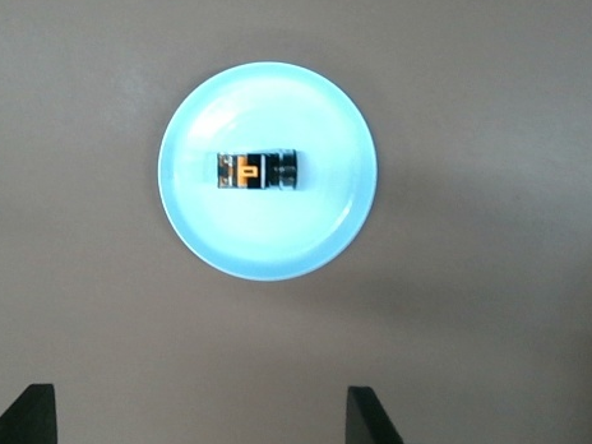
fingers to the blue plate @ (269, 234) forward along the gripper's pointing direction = 28.3 centimeters.
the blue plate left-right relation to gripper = Right.
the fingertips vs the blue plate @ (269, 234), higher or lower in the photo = Lower.
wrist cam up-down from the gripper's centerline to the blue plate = 3.1 centimeters up.
